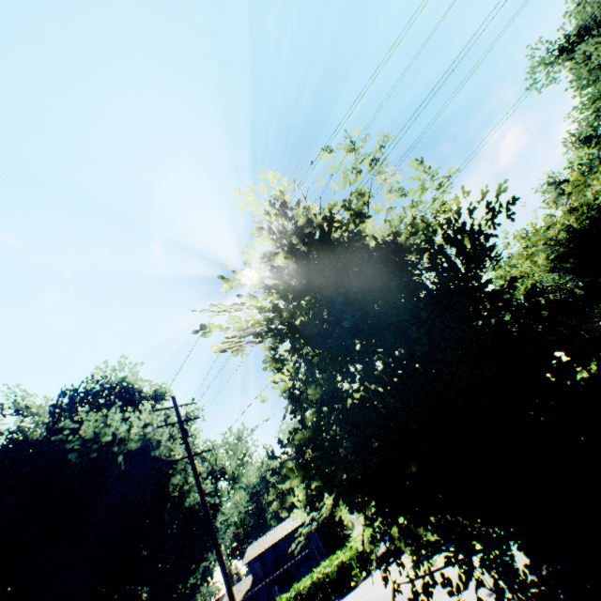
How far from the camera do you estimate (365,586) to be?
2262 centimetres

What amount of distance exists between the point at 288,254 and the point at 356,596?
2798 centimetres

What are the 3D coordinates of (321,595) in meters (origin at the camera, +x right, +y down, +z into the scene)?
(2.00, 27.93, 28.42)

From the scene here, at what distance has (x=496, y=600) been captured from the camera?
2.23 meters

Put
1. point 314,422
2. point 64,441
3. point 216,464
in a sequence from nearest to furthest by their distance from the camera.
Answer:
point 314,422 → point 64,441 → point 216,464

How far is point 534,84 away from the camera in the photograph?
4156cm

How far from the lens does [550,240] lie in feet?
138

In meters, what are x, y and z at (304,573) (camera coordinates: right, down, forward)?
(0.65, 41.70, 45.94)

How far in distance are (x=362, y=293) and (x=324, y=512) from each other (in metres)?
2.83

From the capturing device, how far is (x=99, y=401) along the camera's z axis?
99.5ft

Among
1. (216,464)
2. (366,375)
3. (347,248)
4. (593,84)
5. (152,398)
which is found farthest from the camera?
(593,84)

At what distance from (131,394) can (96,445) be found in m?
13.2

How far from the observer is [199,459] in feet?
101

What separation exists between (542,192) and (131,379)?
80.3 m

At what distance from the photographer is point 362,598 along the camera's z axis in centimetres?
1995

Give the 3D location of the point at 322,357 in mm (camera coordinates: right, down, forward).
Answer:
(221, 569, 3012)

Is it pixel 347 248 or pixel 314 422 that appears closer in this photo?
pixel 347 248

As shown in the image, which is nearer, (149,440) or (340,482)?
(340,482)

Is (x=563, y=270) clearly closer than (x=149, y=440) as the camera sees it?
No

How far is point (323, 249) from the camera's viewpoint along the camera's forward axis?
4.07 m

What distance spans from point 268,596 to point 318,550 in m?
9.77

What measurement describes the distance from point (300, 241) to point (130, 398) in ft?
110

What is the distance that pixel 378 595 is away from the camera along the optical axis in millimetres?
17797
